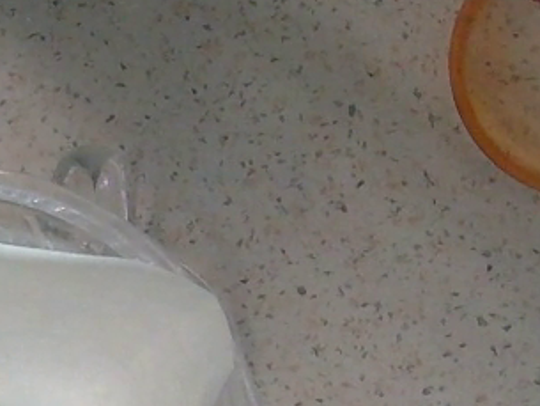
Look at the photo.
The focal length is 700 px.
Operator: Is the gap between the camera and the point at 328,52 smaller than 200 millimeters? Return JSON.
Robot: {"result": false}
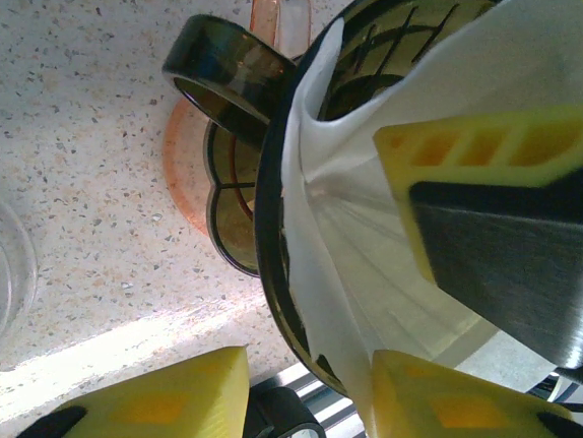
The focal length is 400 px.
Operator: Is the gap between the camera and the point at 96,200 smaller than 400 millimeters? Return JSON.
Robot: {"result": true}
